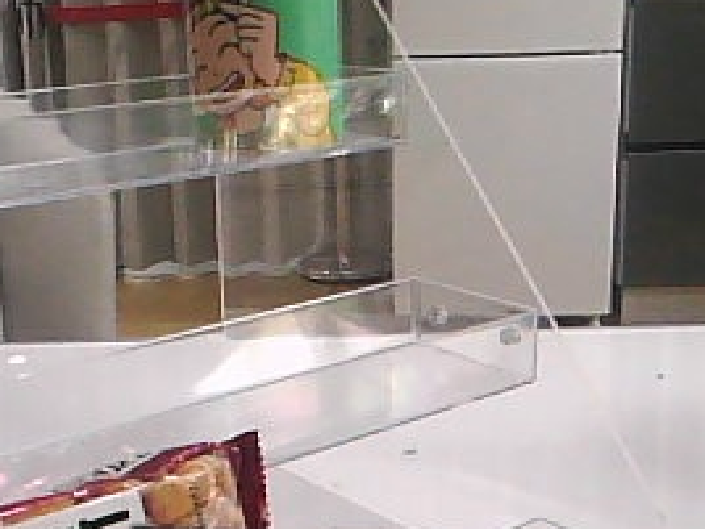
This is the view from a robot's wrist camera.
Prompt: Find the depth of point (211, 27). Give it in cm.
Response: It's roughly 53.4 cm from the lens.

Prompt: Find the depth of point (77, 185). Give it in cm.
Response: It's roughly 47.7 cm from the lens.

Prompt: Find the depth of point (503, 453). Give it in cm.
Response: It's roughly 72.2 cm from the lens.

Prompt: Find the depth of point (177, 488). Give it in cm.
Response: It's roughly 38.3 cm from the lens.

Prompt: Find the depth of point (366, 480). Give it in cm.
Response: It's roughly 68.9 cm from the lens.

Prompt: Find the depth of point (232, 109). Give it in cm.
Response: It's roughly 52.1 cm from the lens.

